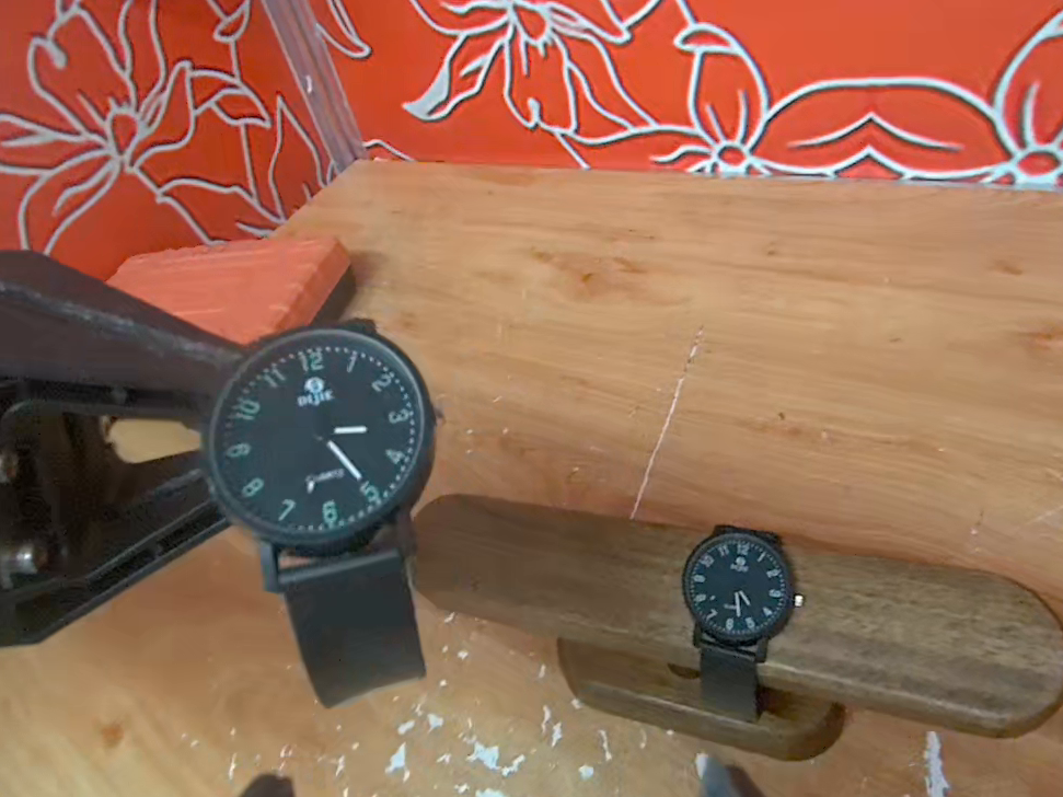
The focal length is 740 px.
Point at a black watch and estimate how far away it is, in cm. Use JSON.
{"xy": [738, 596], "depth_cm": 23.1}
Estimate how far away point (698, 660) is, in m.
0.237
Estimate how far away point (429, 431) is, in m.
0.107
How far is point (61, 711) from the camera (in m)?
0.341
